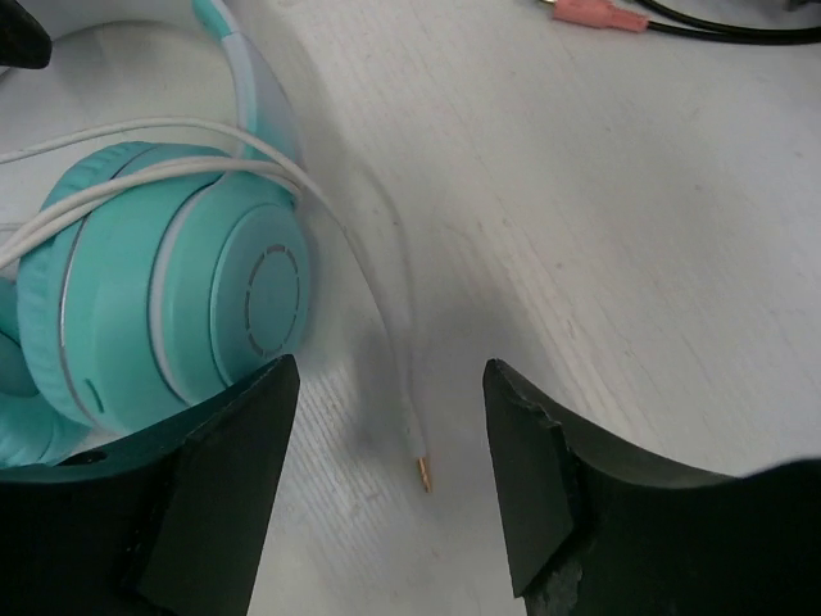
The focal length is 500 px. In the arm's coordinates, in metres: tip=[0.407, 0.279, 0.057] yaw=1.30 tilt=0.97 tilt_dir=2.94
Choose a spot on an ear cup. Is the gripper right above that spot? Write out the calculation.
Ear cup: pixel (194, 322)
Spot straight below the gripper: (403, 368)
Gap right in the image ≈ -0.041 m
Gap up in the image ≈ 0.012 m
Image right, in the arm's axes = (cos(yaw), sin(yaw)) = (cos(1.30), sin(1.30)) = (0.267, 0.964)
Image up, in the arm's axes = (-sin(yaw), cos(yaw)) = (-0.964, 0.267)
Move = gap right × image right + gap up × image up = -0.041 × (0.267, 0.964) + 0.012 × (-0.964, 0.267) = (-0.023, -0.036) m
New position = tip + move = (0.407, 0.279) + (-0.023, -0.036) = (0.384, 0.243) m
Distance to move = √((-0.023)² + (-0.036)²) = 0.043 m
Lined up (within 0.02 m)? 0.043 ≥ 0.02, so no
